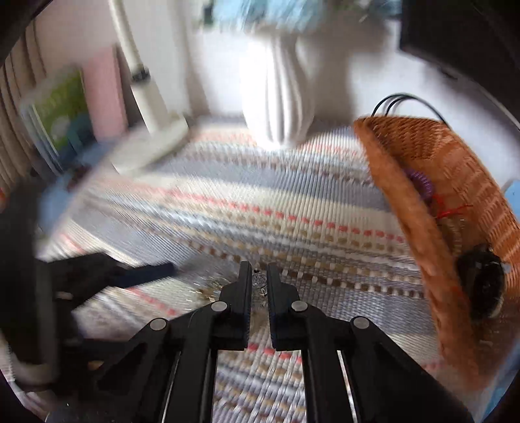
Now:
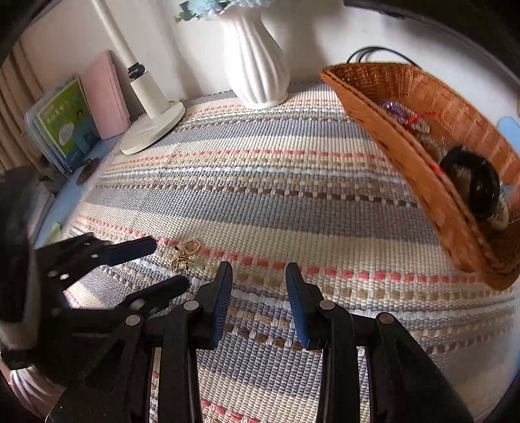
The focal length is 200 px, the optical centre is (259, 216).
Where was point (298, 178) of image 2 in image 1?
[313, 257]
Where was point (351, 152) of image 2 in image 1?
[371, 228]
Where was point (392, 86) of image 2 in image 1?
[419, 145]
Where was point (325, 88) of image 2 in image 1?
[349, 132]
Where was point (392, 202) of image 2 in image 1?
[403, 293]
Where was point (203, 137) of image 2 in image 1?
[206, 175]
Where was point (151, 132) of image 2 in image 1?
[148, 150]
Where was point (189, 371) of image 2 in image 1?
on the gripper
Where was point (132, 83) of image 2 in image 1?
[133, 87]
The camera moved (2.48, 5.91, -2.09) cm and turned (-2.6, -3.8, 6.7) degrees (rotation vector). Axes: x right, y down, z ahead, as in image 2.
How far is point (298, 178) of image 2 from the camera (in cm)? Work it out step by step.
Same point in image 1: (313, 257)
Lens distortion: small
With the camera's turn undone = (313, 257) rotated by (2.6, 3.8, -6.7) degrees = (331, 241)
Shift in y = 241 − 178 = 63 px
Pixels from centre = 241 − 216 = 25 px
Depth = (focal length × move down − pixels from centre × move ahead) / shift = (200 × 5.91 − 25 × (-2.09)) / 63 = (1182 − (-52.25)) / 63 = 1234.25 / 63 = 19.6 cm
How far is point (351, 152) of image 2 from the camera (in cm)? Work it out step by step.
Same point in image 1: (371, 228)
Lens distortion: too large to triangulate
Estimated depth ≈ 19.0 cm
